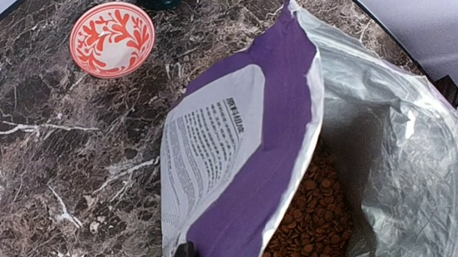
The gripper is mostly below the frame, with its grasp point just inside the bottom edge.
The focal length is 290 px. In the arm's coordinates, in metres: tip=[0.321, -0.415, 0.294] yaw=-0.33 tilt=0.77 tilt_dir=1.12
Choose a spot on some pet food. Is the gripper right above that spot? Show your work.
Pet food: pixel (307, 234)
Where the gripper would land: (176, 214)
Offset right in the image ≈ 0.107 m
Offset up in the image ≈ -0.017 m
Image right, in the arm's axes = (cos(yaw), sin(yaw)) = (cos(-0.33), sin(-0.33)) = (0.946, -0.324)
Image up, in the arm's axes = (-sin(yaw), cos(yaw)) = (0.324, 0.946)
Move = offset right × image right + offset up × image up = 0.107 × (0.946, -0.324) + (-0.017) × (0.324, 0.946) = (0.096, -0.051) m
Target = tip + move = (0.321, -0.415) + (0.096, -0.051) = (0.417, -0.466) m
Distance to move = √(0.096² + (-0.051)²) = 0.109 m
Lined up (within 0.02 m)? 0.109 ≥ 0.02, so no
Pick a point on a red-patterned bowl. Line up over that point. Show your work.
Red-patterned bowl: pixel (112, 39)
Where the gripper would land: (176, 214)
Offset right in the image ≈ -0.096 m
Offset up in the image ≈ 0.242 m
Image right, in the arm's axes = (cos(yaw), sin(yaw)) = (cos(-0.33), sin(-0.33)) = (0.946, -0.324)
Image up, in the arm's axes = (-sin(yaw), cos(yaw)) = (0.324, 0.946)
Move = offset right × image right + offset up × image up = -0.096 × (0.946, -0.324) + 0.242 × (0.324, 0.946) = (-0.012, 0.260) m
Target = tip + move = (0.321, -0.415) + (-0.012, 0.260) = (0.309, -0.155) m
Distance to move = √((-0.012)² + 0.260²) = 0.260 m
Lined up already (within 0.02 m)? 0.260 ≥ 0.02, so no
